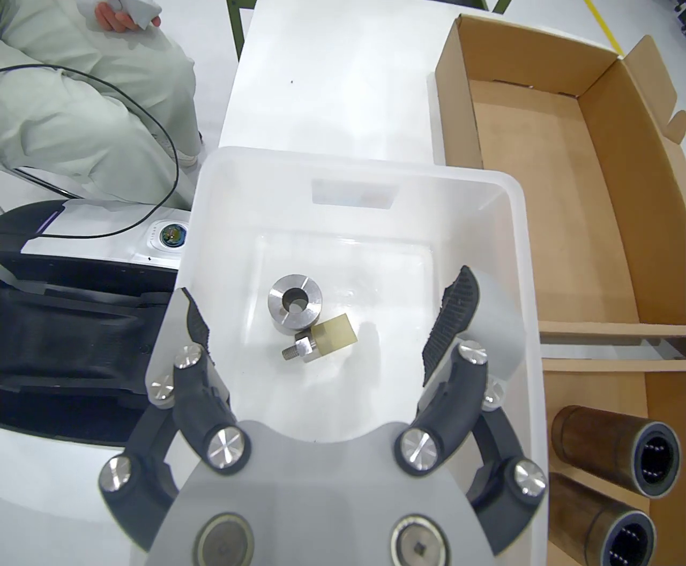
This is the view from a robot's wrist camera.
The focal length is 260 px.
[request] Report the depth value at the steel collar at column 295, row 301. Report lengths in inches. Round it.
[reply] ~7 in
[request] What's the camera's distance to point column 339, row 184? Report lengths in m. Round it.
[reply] ~0.17 m
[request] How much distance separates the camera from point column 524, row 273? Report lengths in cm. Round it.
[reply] ~14 cm
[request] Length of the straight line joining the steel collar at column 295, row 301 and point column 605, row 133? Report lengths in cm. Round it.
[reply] ~41 cm
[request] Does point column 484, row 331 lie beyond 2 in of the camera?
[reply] yes
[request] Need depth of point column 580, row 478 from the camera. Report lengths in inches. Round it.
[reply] ~8 in
